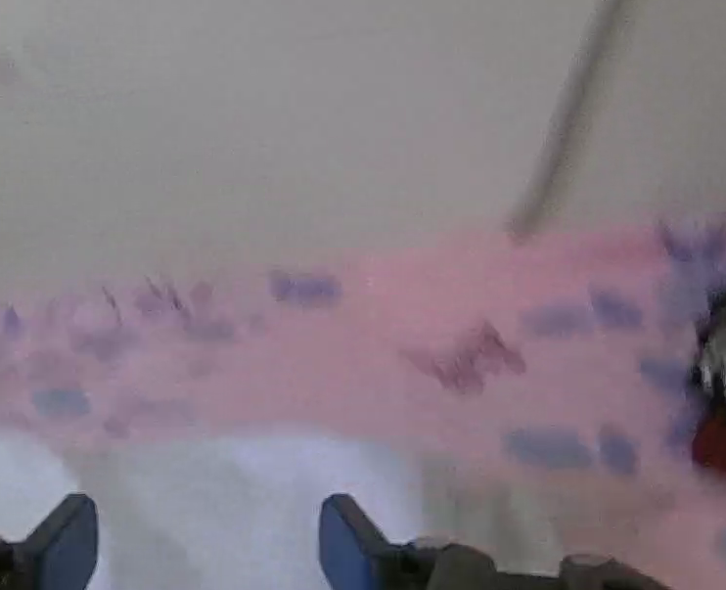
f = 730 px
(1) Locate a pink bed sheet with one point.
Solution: [398, 310]
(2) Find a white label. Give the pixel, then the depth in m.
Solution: no white label in view
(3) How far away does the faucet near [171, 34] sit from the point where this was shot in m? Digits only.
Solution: not in frame
